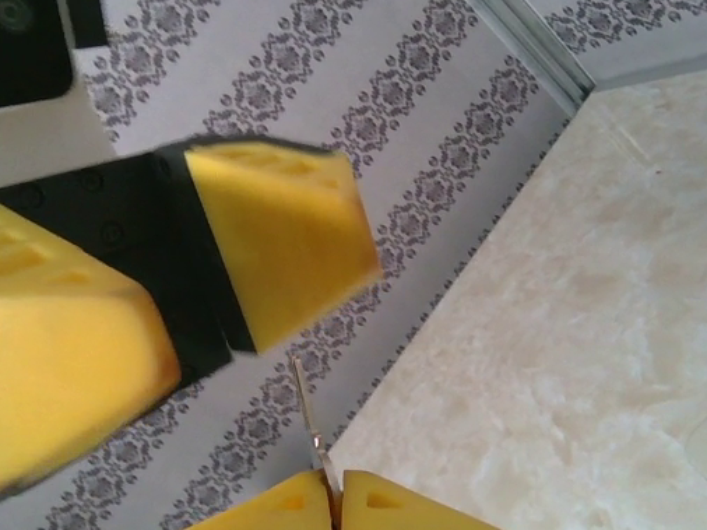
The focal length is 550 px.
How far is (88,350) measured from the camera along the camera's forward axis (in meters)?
0.07

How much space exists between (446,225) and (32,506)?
26.56 inches

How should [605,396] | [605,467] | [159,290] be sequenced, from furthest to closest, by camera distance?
1. [605,396]
2. [605,467]
3. [159,290]

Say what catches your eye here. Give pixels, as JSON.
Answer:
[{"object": "key", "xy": [312, 421]}]

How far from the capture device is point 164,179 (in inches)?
6.10

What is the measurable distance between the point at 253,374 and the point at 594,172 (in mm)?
493

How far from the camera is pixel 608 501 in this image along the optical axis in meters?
0.38

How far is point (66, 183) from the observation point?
0.455 feet

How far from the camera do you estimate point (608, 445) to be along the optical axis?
41.2 cm

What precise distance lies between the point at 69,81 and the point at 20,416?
0.10 m

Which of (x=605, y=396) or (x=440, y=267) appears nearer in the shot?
(x=605, y=396)

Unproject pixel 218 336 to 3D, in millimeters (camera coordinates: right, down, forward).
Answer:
(-41, 22, 166)

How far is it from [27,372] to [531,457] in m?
0.45

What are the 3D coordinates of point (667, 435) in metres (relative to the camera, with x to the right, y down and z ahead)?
(0.218, 0.119, 0.383)

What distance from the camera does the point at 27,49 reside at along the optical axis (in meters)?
0.14

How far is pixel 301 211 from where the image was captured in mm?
117

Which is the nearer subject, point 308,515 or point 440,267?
point 308,515

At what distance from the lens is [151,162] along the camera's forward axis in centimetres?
15.5
